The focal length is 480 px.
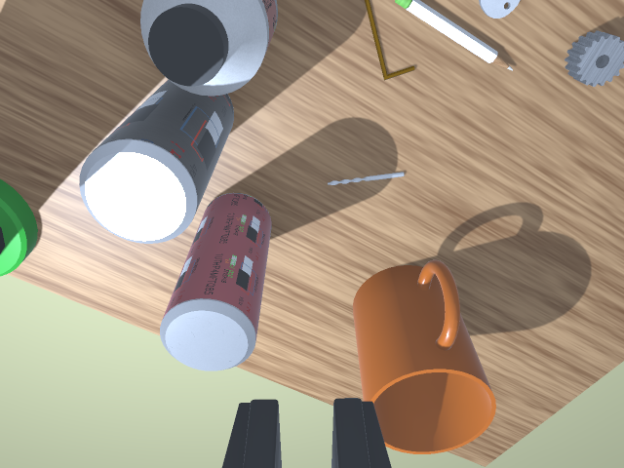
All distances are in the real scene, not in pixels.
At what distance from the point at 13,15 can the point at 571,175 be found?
39.6cm

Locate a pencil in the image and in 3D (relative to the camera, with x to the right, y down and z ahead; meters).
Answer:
(453,31), at (0.088, -0.126, 0.297)

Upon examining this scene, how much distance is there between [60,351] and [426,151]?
4.194 ft

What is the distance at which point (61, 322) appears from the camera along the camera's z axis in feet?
4.077

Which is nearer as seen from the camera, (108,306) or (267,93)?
(267,93)

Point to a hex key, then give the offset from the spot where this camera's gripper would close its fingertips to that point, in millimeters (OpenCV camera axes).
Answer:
[378,47], offset (44, -166, 198)

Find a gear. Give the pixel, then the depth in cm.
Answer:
(596, 58), 29.7 cm

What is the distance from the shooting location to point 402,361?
0.314 m

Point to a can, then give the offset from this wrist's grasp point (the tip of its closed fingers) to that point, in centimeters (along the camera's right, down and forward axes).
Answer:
[157,165], offset (-6.6, -7.6, 9.9)

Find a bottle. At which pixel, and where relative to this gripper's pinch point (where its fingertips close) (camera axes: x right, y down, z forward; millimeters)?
(208,41), offset (-40, -123, 81)

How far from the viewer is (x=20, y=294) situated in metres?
1.195

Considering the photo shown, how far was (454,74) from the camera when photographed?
1.043 ft

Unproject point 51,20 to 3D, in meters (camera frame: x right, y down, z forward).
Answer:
(-0.164, -0.134, 0.300)

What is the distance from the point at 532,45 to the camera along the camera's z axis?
0.309m

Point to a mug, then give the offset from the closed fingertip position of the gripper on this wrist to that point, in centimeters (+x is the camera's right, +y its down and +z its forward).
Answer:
(415, 346), offset (7.1, 2.9, 21.2)

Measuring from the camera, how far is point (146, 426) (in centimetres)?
146.3

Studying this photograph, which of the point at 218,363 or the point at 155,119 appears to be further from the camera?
the point at 218,363

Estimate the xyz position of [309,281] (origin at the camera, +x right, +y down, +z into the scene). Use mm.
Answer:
(-2, 40, 407)

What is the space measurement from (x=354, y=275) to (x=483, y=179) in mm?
128

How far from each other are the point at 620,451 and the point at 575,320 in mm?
1478

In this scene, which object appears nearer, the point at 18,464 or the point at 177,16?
the point at 177,16

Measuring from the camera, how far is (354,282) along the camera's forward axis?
1.337 ft

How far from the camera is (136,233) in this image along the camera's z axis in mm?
225
